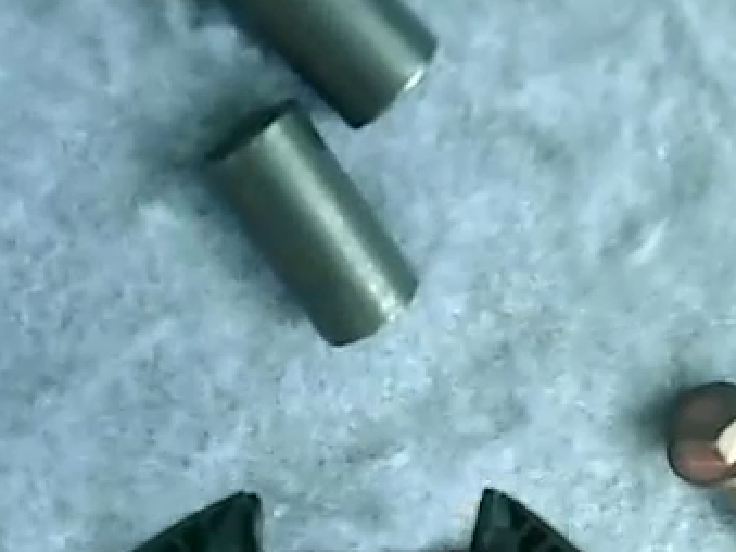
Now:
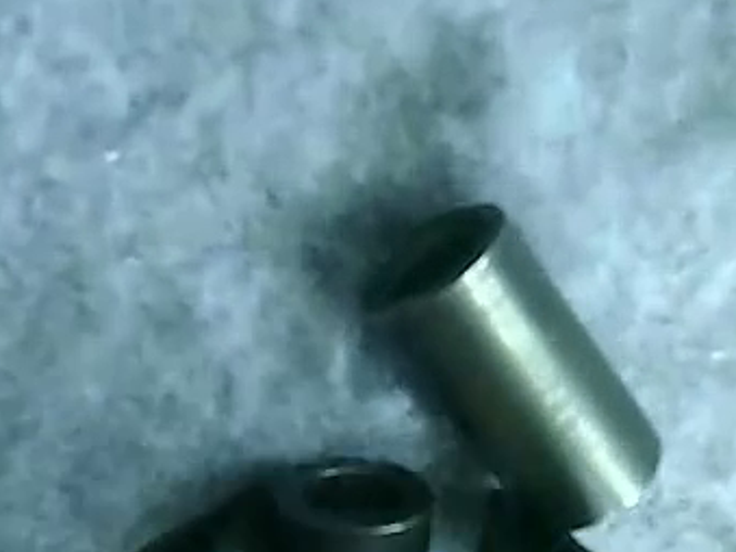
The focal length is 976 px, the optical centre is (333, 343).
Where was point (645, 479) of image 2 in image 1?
[426, 59]
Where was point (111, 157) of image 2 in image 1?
out of view
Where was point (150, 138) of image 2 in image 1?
out of view
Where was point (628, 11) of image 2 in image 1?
out of view
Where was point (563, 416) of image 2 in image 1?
[345, 9]
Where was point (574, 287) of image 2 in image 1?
out of view
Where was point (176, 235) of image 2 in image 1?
out of view
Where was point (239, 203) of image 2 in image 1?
out of view
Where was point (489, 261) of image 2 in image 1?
out of view
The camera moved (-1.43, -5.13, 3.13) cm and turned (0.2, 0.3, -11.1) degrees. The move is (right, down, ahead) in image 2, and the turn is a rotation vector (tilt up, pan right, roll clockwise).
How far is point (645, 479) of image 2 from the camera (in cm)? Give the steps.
Match in image 1: (426, 59)
Lens distortion: small
Without the rotation = (426, 59) rotated by (-0.2, -0.3, 11.1) degrees = (473, 86)
Disparity in y = 86 - 479 = -393 px
Pixels from centre = 86 - 343 = -257 px
Depth = (focal length * move down - pixels from centre * move ahead) / disparity = (976 * (-5.13) - (-257) * 3.13) / (-393) = (-5006.88 - (-804.41)) / (-393) = -4202.47 / (-393) = 10.7 cm
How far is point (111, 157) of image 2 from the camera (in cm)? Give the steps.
Match in image 1: out of view, so can't triangulate
Estimated depth ~ 10.0 cm
